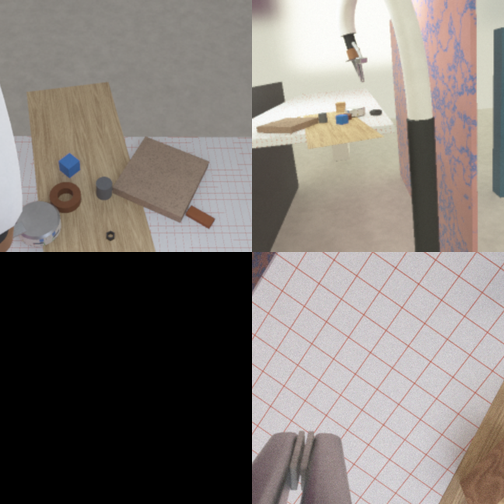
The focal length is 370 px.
The point at (477,478) is how far from the point at (416,388) in centimeters?
6.0 centimetres
I need the actual distance from the point at (406,488) to the point at (318,349), not the on-screen one. Use centimeters.
10.0 centimetres
How much distance separates the camera from the point at (319,295) in centimeters?
20.6 centimetres
How far away from the viewer does the point at (489,393) sit in centimeters?
21.3 centimetres
does the camera sit more than 9 centimetres from the point at (477,321)
Yes
